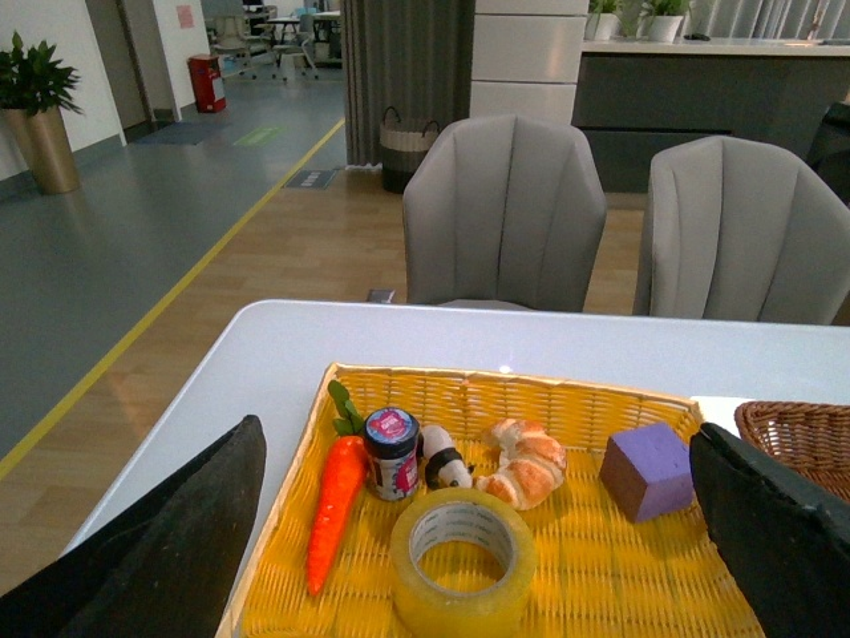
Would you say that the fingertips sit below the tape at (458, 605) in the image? No.
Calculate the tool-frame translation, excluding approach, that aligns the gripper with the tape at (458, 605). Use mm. Right 15 mm, then down 276 mm.
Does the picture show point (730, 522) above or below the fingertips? Below.
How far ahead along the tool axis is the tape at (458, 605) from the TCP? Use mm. Approx. 139 mm.
